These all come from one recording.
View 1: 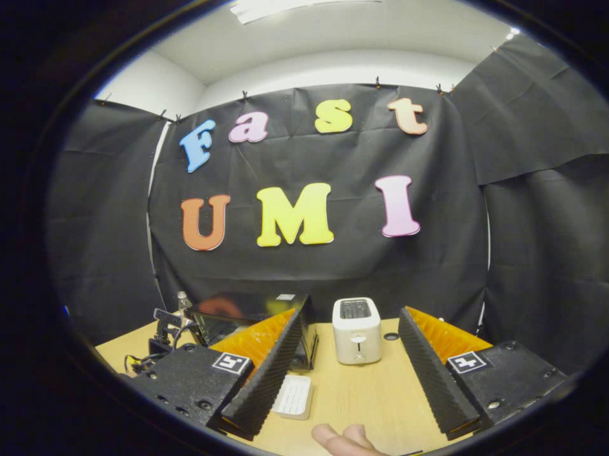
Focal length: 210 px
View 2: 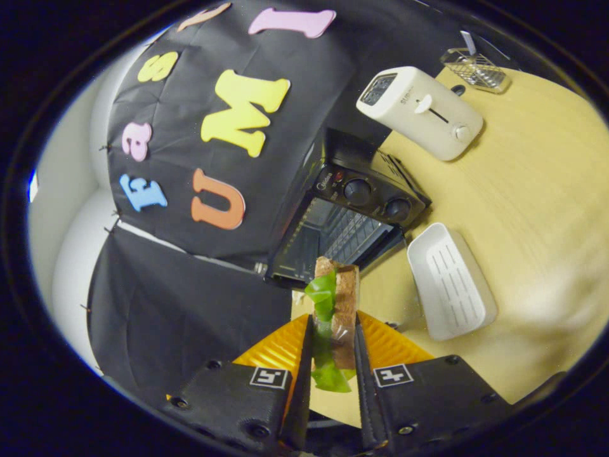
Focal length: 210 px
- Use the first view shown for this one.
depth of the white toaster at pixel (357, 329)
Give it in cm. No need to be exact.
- About 41 centimetres
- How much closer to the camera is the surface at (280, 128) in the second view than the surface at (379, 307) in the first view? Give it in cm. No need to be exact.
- 16 centimetres
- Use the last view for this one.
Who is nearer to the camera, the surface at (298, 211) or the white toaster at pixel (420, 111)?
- The white toaster at pixel (420, 111)
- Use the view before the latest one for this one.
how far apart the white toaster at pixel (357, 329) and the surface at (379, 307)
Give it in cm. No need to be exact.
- About 44 centimetres
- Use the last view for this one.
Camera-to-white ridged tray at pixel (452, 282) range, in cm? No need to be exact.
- About 19 centimetres
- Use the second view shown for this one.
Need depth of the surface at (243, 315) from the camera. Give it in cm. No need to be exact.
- About 112 centimetres
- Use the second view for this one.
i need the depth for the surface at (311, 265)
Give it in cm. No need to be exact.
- About 46 centimetres
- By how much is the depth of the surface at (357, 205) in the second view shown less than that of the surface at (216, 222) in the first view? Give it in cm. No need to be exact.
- 71 centimetres
